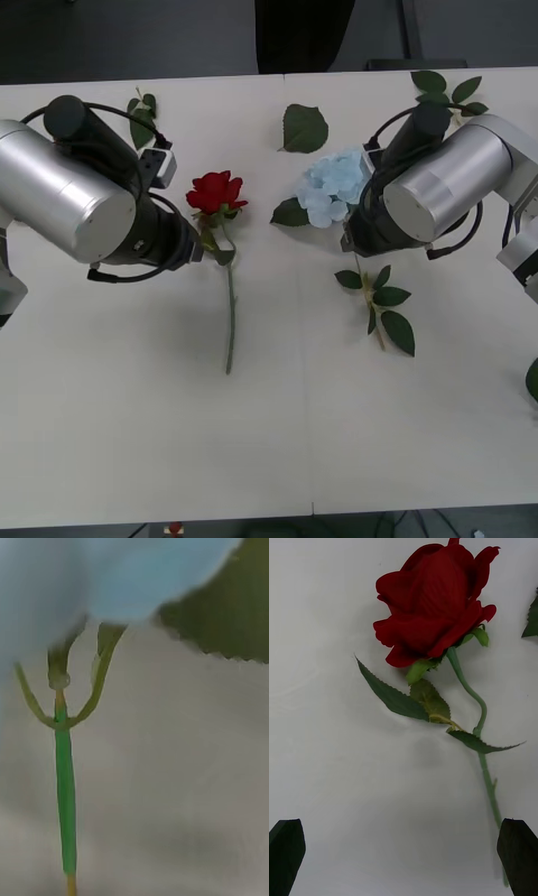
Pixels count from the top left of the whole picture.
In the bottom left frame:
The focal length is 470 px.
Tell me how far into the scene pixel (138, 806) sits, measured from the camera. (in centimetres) 15.0 cm
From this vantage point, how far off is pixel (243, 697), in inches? 5.4 in
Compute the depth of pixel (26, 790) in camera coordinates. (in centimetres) 15.3 cm
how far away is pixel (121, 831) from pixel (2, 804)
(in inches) 1.5 in
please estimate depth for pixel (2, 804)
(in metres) 0.155 m
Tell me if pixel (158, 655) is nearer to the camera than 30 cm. yes
